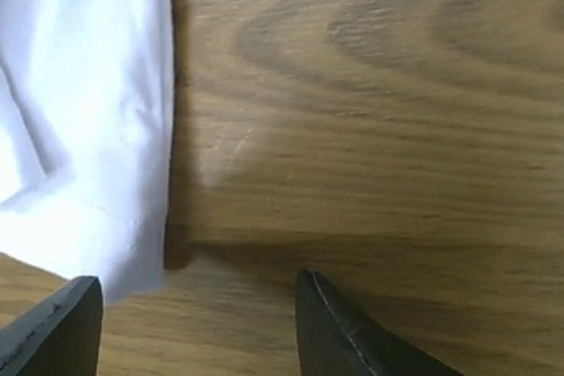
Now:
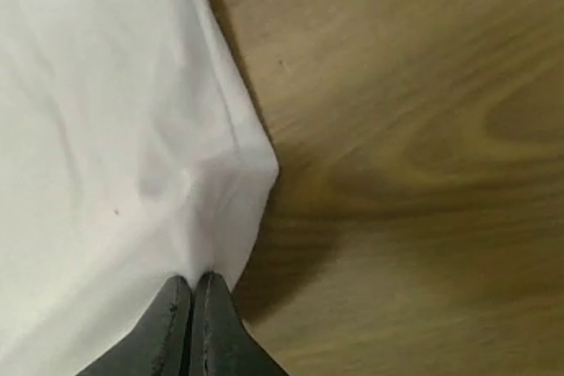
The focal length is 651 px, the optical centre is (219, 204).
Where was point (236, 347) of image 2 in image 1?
on the gripper
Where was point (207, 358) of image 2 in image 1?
on the gripper
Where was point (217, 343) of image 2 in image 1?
on the gripper
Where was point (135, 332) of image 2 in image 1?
on the gripper
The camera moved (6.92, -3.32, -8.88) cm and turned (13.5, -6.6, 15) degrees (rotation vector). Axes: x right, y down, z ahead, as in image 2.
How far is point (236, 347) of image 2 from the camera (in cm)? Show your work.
Same point in image 1: it moves with the camera, so can't triangulate
Depth by eye ≈ 9.8 cm
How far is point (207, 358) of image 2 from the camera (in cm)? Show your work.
Same point in image 1: it moves with the camera, so can't triangulate
Depth by eye ≈ 9.4 cm
